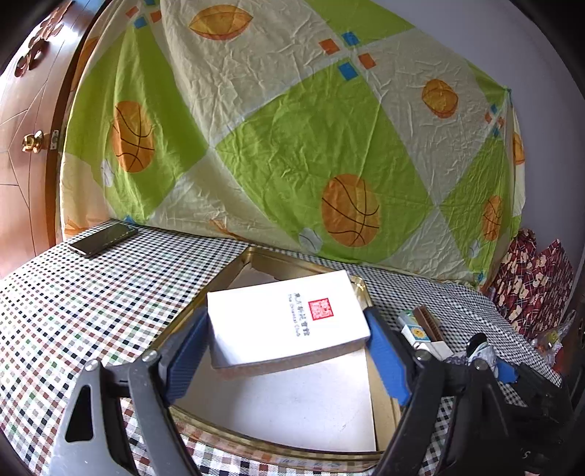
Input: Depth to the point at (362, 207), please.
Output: approximately 46.2 cm
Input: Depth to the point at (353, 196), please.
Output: approximately 45.1 cm
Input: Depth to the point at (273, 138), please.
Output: approximately 39.3 cm
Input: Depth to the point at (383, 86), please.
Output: approximately 36.0 cm
